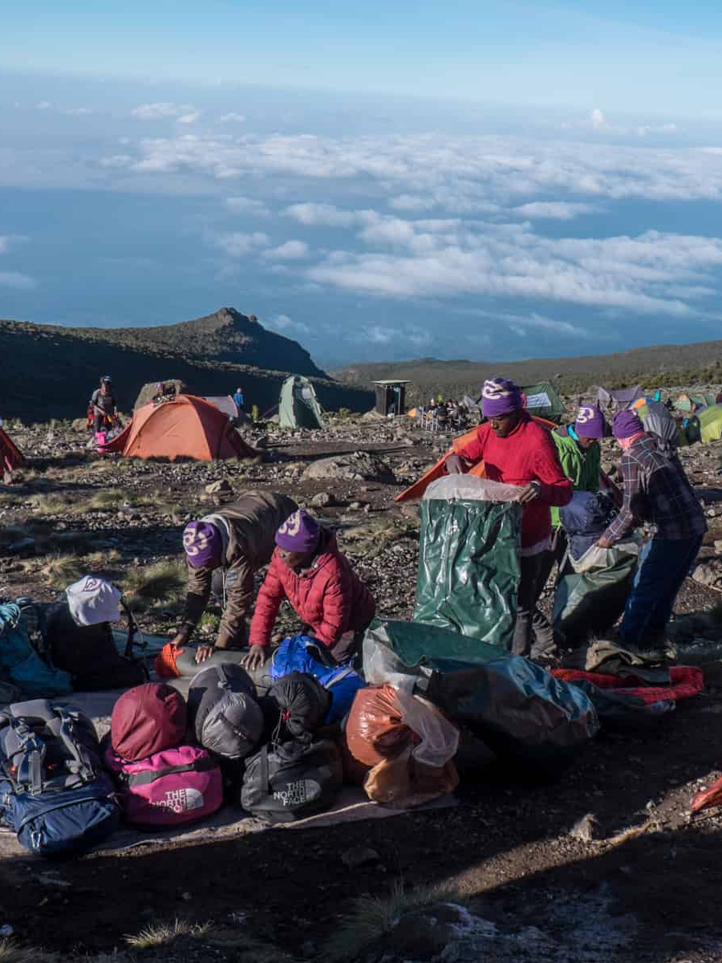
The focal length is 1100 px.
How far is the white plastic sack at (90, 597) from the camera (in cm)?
598.8
